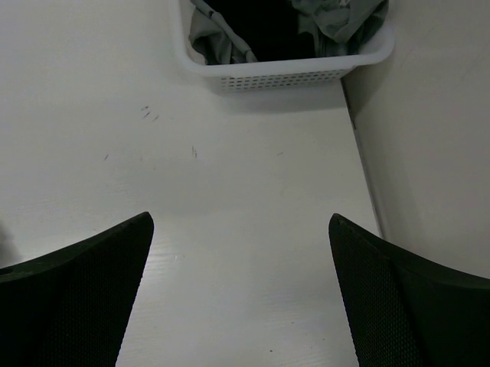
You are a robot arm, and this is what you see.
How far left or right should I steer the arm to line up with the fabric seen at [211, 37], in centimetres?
4.9 left

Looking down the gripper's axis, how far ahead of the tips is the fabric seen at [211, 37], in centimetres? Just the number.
31.3

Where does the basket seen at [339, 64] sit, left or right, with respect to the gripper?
right

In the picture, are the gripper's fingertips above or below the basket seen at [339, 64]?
below

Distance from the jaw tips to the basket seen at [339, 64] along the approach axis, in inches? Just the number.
9.9

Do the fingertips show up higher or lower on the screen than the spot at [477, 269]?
higher

